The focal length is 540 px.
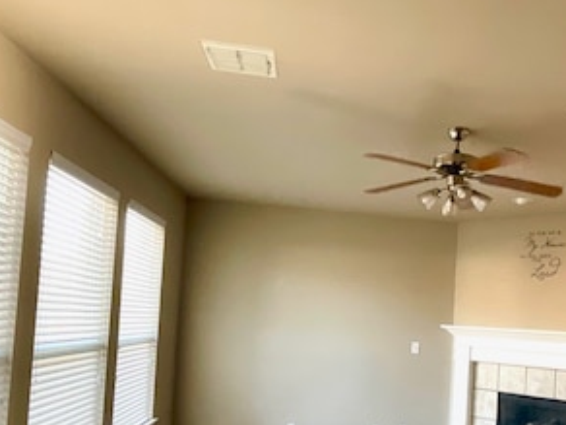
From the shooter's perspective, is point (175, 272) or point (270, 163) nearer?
point (270, 163)

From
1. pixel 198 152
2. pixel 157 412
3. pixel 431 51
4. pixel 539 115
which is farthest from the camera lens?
pixel 157 412

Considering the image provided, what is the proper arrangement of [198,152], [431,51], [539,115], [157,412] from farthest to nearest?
[157,412]
[198,152]
[539,115]
[431,51]

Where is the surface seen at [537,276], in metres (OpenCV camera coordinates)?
(2.50, 0.61, 4.93)

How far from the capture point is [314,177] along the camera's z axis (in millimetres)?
4591

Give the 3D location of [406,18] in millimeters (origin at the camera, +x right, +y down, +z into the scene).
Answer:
(474, -707, 2107)

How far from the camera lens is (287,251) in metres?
5.88

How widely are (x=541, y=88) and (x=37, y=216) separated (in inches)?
100

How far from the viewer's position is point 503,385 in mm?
4976

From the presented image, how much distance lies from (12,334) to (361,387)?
362cm

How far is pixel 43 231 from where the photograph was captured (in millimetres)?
3181

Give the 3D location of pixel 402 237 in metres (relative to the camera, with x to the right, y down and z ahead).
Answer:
(1.31, 0.28, 5.82)

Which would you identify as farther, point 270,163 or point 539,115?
point 270,163

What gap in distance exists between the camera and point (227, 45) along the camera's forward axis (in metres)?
2.56

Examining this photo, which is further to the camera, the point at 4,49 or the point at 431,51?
the point at 4,49

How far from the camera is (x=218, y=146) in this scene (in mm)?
4061

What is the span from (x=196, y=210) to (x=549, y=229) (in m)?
3.58

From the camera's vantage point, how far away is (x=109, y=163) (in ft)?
13.1

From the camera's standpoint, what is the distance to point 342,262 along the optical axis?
229 inches

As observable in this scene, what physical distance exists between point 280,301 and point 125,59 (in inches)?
134

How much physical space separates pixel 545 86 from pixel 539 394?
3446 millimetres

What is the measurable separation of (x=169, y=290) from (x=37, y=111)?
265 centimetres

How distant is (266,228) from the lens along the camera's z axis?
19.5 feet
